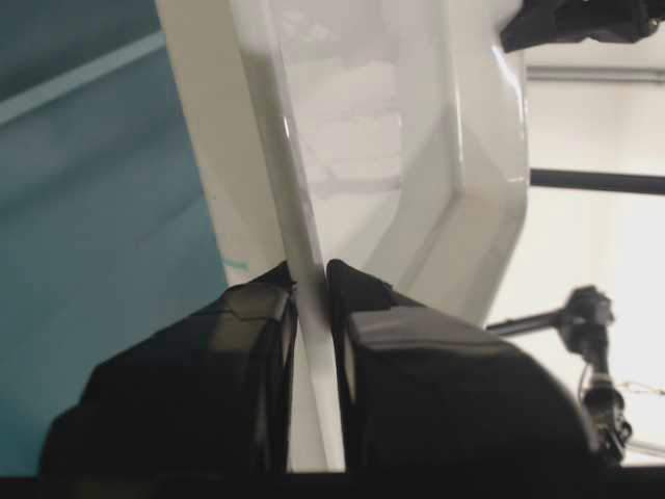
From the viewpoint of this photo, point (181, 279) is 61.8 cm away.
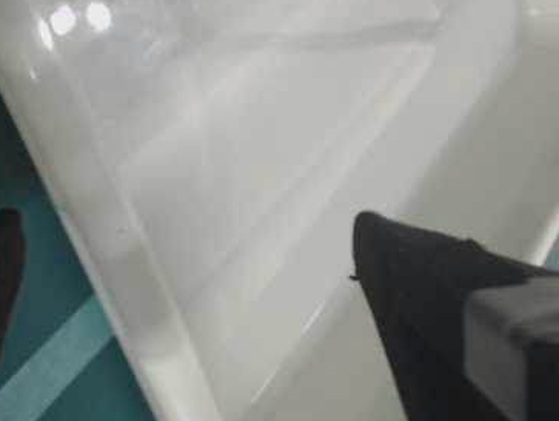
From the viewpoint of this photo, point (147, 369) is 16.4 cm away.
